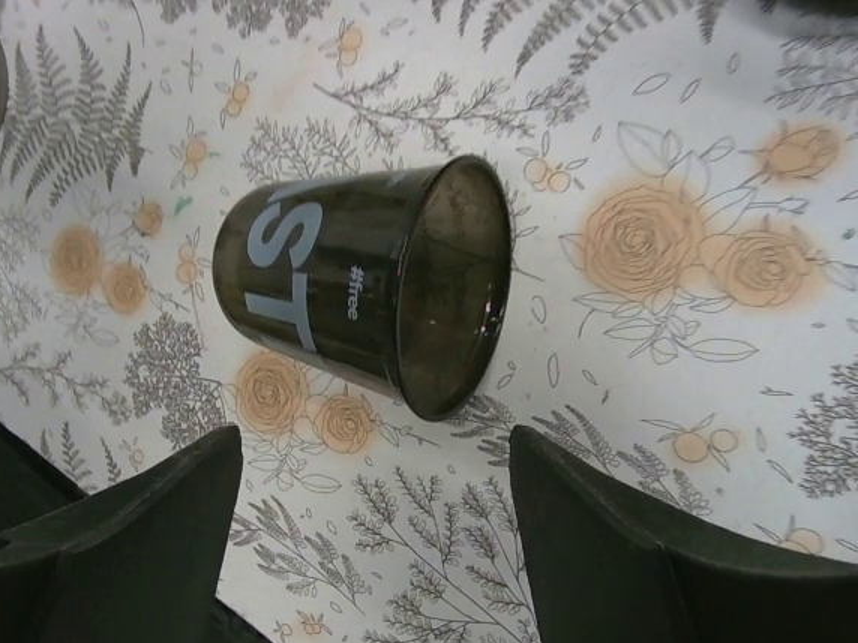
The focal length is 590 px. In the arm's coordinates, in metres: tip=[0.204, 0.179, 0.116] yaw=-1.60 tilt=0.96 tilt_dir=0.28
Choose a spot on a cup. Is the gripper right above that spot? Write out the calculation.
Cup: pixel (372, 278)
Going straight down, the gripper lands at: (473, 418)
Gap right in the image ≈ -0.006 m
Gap up in the image ≈ 0.045 m
Image right, in the arm's axes = (cos(yaw), sin(yaw)) = (cos(-1.60), sin(-1.60)) = (-0.029, -1.000)
Image up, in the arm's axes = (-sin(yaw), cos(yaw)) = (1.000, -0.029)
Move = gap right × image right + gap up × image up = -0.006 × (-0.029, -1.000) + 0.045 × (1.000, -0.029) = (0.045, 0.005) m
Goal = tip + move = (0.204, 0.179) + (0.045, 0.005) = (0.249, 0.184) m
Length of the move = √(0.045² + 0.005²) = 0.045 m
Lined up (within 0.02 m)? 0.045 ≥ 0.02, so no
